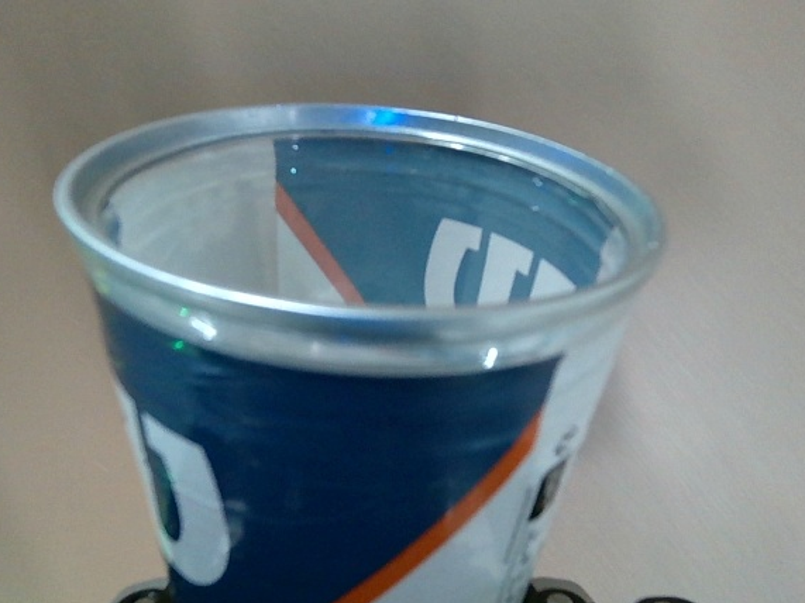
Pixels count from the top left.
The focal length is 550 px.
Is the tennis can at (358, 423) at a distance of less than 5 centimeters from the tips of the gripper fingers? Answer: No.
